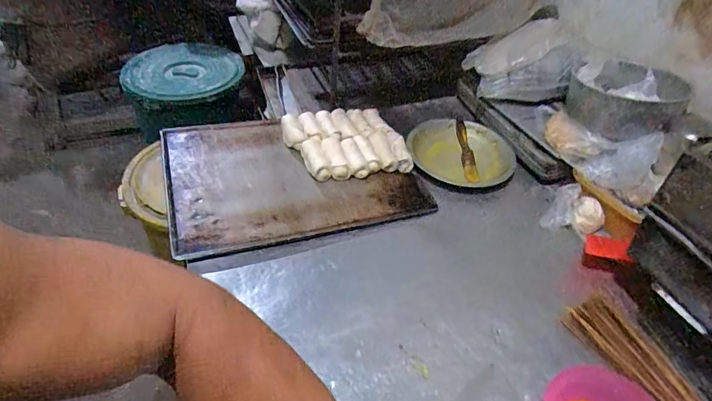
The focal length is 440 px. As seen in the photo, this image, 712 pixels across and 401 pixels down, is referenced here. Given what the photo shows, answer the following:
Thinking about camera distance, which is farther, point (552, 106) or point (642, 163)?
point (552, 106)

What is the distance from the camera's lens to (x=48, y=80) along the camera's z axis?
1842mm

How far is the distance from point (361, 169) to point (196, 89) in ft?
3.67

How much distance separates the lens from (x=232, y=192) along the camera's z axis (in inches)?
31.19

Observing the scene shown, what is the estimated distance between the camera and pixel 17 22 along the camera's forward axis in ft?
6.05

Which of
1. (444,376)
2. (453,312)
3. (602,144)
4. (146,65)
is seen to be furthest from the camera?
(146,65)

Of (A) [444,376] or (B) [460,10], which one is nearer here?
(A) [444,376]

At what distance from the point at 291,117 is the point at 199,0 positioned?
823mm

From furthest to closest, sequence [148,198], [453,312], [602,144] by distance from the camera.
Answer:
[148,198] > [602,144] > [453,312]

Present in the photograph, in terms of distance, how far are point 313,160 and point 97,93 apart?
55.89 inches

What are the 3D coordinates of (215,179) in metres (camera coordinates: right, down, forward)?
(-0.255, -0.038, 0.800)

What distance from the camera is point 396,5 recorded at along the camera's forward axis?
0.81 metres

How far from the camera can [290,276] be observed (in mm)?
681

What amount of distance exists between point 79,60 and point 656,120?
1908 mm

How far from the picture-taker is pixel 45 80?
1.84 metres

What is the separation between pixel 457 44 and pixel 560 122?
11.06 inches

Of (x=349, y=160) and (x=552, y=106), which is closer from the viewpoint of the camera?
(x=349, y=160)

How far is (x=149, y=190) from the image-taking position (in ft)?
3.98

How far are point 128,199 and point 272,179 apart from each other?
61.2 centimetres

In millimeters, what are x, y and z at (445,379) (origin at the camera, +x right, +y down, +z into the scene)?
(122, 244, 599)

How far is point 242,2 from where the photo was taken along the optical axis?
1502 mm

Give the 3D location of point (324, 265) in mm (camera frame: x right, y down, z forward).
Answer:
(-51, 105, 709)

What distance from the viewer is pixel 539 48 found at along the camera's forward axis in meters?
0.88
